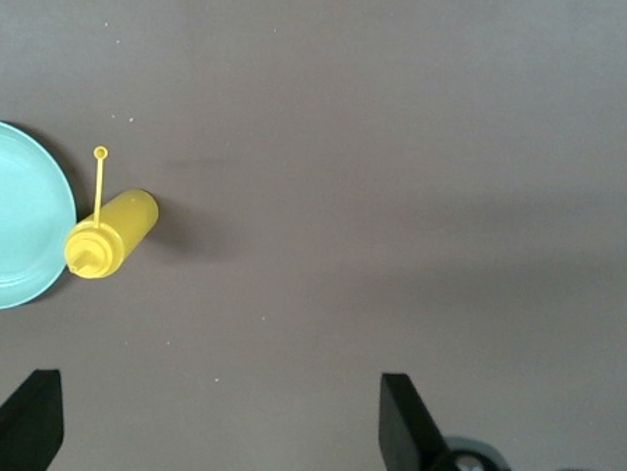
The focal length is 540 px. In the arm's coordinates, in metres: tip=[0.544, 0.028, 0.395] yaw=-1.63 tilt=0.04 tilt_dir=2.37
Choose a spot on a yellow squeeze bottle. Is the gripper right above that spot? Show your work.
Yellow squeeze bottle: at (108, 234)
Going straight down, the gripper lands at: (257, 189)
Error right in the image ~ -0.112 m
Error up in the image ~ -0.012 m
Image right, in the arm's axes = (cos(yaw), sin(yaw)) = (cos(-1.63), sin(-1.63)) = (-0.059, -0.998)
Image up, in the arm's axes = (-sin(yaw), cos(yaw)) = (0.998, -0.059)
Move = error right * image right + error up * image up = -0.112 * (-0.059, -0.998) + (-0.012) * (0.998, -0.059) = (-0.005, 0.112) m
Target = tip + move = (0.544, 0.028) + (-0.005, 0.112) = (0.539, 0.140) m
Length of the move = sqrt((-0.005)**2 + 0.112**2) = 0.112 m
Lined up (within 0.02 m)? 0.112 >= 0.02, so no
